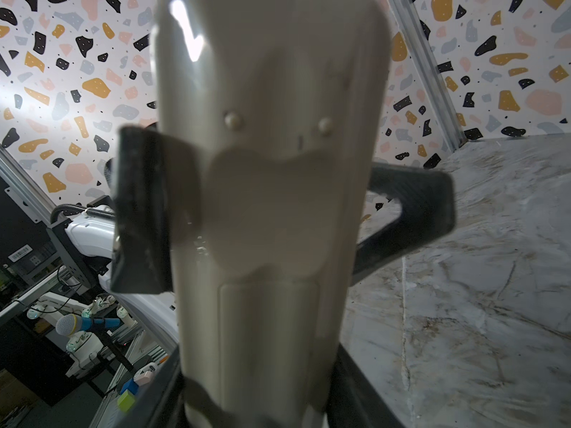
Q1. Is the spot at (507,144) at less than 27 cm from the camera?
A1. No

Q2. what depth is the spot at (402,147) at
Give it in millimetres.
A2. 761 mm

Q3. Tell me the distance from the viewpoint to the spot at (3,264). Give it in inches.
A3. 24.1 in

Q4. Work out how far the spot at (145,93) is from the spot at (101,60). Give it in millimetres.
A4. 118 mm

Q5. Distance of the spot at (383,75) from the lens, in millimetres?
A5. 54 mm

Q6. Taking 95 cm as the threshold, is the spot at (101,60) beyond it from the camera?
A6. No

